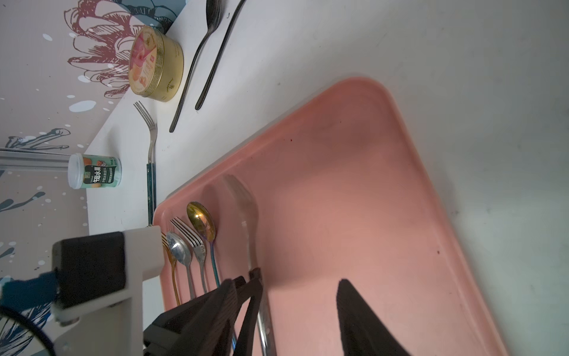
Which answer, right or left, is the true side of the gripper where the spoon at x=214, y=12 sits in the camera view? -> Left
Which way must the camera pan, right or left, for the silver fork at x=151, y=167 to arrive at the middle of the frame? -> Left
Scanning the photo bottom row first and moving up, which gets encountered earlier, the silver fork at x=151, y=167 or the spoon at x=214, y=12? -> The silver fork
